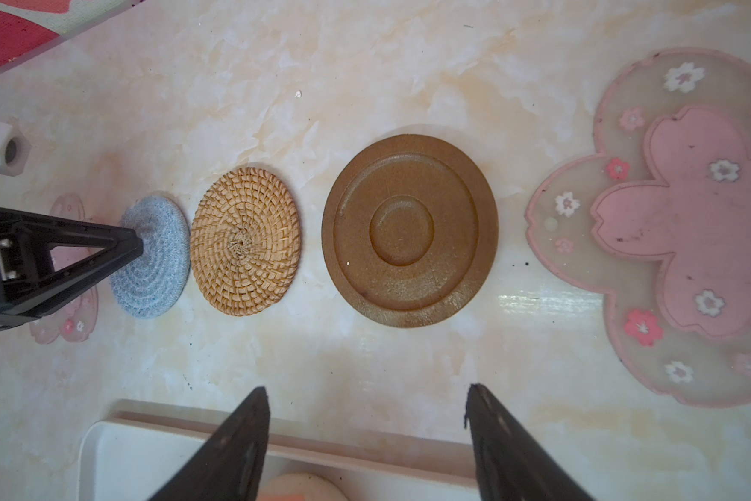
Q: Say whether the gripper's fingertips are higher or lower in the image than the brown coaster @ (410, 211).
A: Lower
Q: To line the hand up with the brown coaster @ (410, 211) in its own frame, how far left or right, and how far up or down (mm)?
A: 27 to the right, 26 up
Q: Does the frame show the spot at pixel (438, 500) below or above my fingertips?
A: Below
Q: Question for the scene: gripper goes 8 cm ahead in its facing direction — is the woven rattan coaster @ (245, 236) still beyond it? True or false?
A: True
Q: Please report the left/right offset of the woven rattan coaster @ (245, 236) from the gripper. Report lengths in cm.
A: 9.4 to the left
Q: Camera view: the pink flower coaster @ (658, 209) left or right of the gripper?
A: right
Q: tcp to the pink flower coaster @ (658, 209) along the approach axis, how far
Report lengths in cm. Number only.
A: 7.0
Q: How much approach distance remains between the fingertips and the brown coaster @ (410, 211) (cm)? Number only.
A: 10.2
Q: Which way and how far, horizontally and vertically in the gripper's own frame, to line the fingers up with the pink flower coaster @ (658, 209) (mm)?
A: 142 to the right, 39 up
